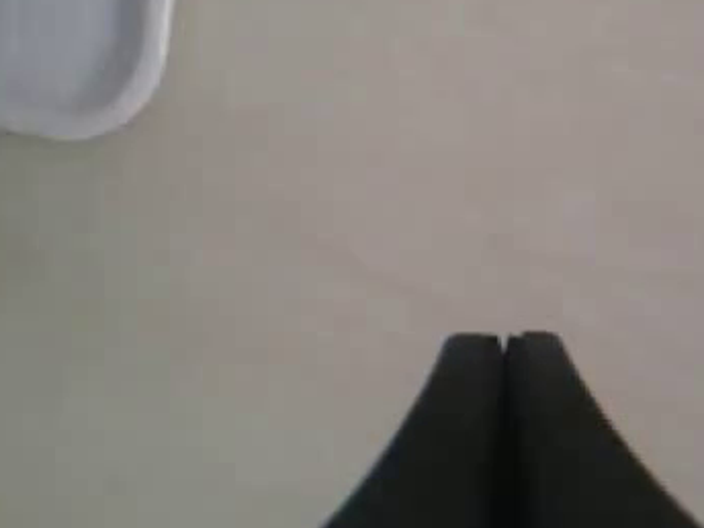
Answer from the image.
On which side of the tray at (x=132, y=68) do the gripper's jaws appear in the photo, left or right? right
Would the gripper's fingertips pass the tray at (x=132, y=68) on a forward move of 12cm? no
